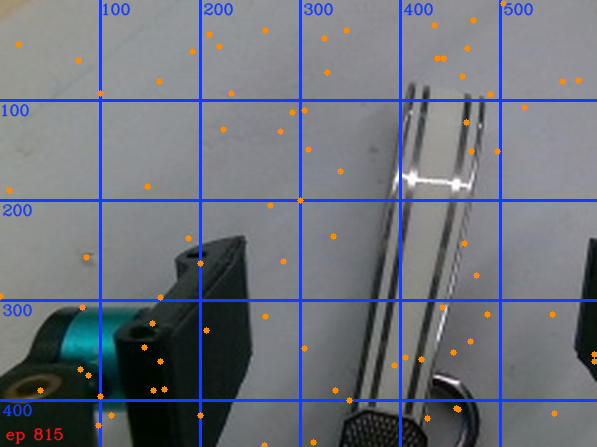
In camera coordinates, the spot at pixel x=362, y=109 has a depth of 0.13 m.
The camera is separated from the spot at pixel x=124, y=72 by 0.14 m.
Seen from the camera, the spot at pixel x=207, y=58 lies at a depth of 0.14 m.
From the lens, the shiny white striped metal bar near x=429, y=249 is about 0.11 m away.
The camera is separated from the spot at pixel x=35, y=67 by 0.14 m.
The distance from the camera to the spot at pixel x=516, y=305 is 0.12 m.
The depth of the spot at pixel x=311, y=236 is 0.13 m.
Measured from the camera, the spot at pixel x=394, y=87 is 0.14 m away.
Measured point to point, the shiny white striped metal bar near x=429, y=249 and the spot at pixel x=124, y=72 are 0.09 m apart.
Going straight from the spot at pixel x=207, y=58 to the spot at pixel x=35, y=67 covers 0.04 m.
